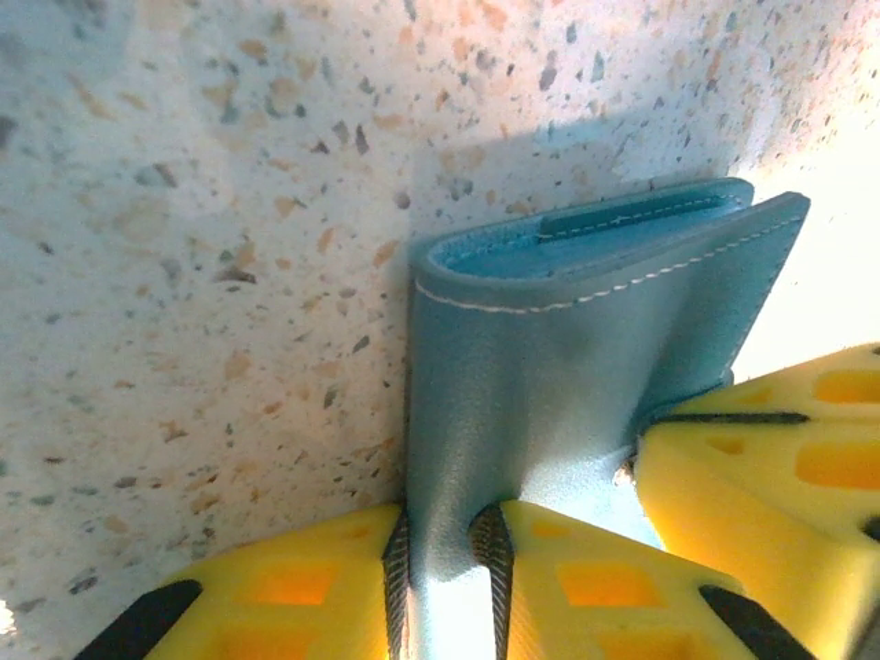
Where's the card holder @ (550, 358) relative to the claw, left or right?
=> Right.
gripper cam: up or down to line up with the card holder @ (550, 358)?
=> Up.
